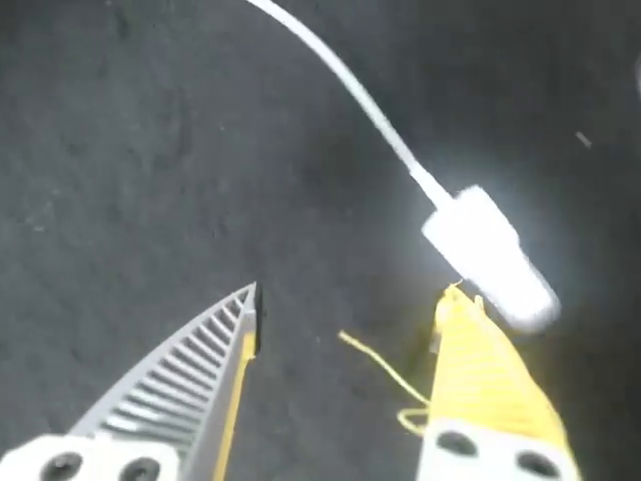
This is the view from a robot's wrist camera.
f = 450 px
Depth estimate for the spot at [341, 203], please. Measure in meters. Tell me briefly.
Answer:
Depth: 0.174 meters.
Which of the spot at [102, 31] or the spot at [553, 149] is the shorter distance from the camera? Tell me briefly.
Answer:
The spot at [553, 149] is the nearer one.
Of the spot at [507, 134] and the spot at [119, 235], which has the smaller depth? Tell me briefly.
Answer:
The spot at [507, 134] is in front.
For the log: distance between the spot at [341, 203] and the spot at [119, 235], in meters? Tell me briefly.
Answer:
About 0.099 meters.
If I'm looking through this camera, how far away is the spot at [332, 235], in meters? Tell me briefly.
Answer:
Estimated at 0.176 meters.
Report the depth value at the spot at [392, 448]. Measure in meters. Tell me briefly.
Answer:
About 0.179 meters from the camera.
